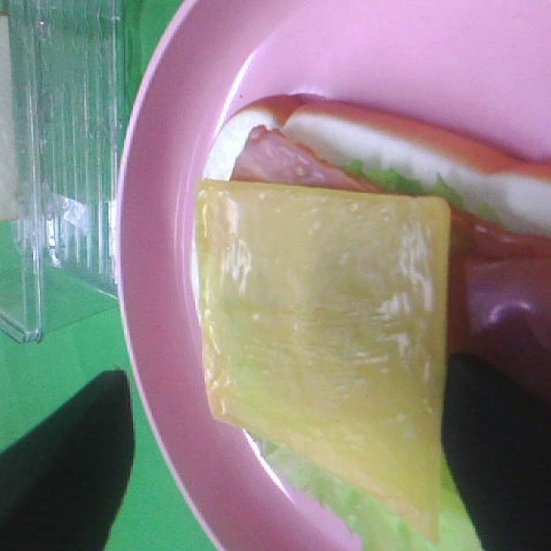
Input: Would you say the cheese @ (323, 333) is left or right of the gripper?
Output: Relative to the gripper, the cheese @ (323, 333) is on the right.
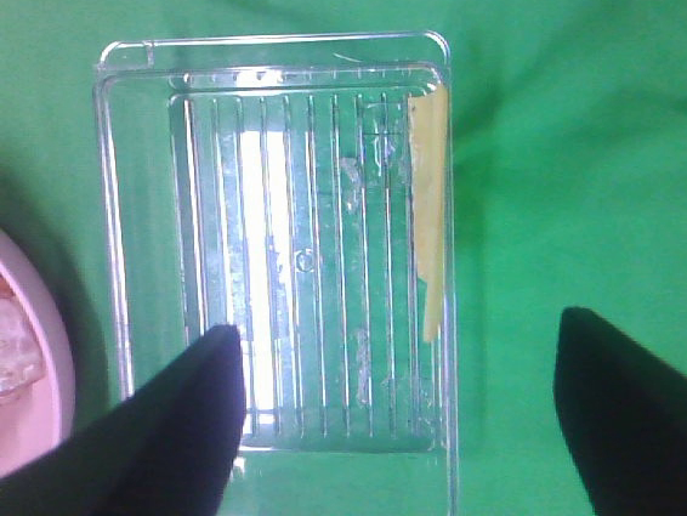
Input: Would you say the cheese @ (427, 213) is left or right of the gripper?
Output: Relative to the gripper, the cheese @ (427, 213) is on the right.
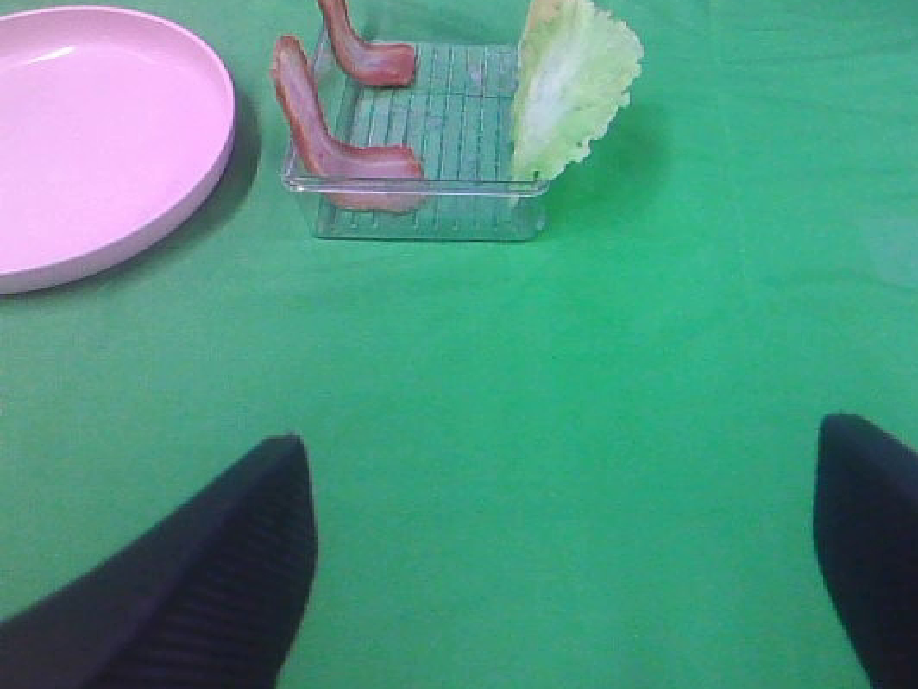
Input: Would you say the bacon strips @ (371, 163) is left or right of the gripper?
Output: Relative to the gripper, the bacon strips @ (371, 163) is on the left.
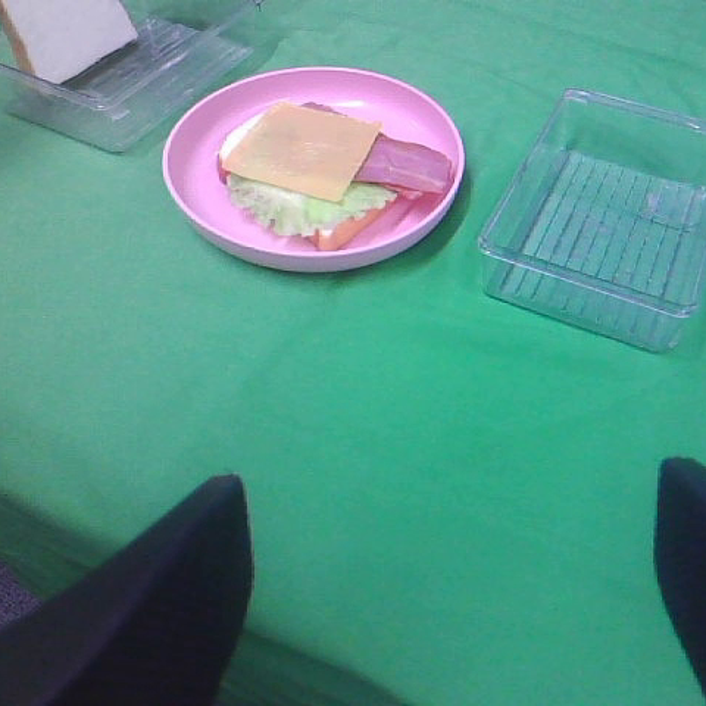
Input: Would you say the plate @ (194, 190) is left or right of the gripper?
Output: Relative to the gripper, the plate @ (194, 190) is on the left.
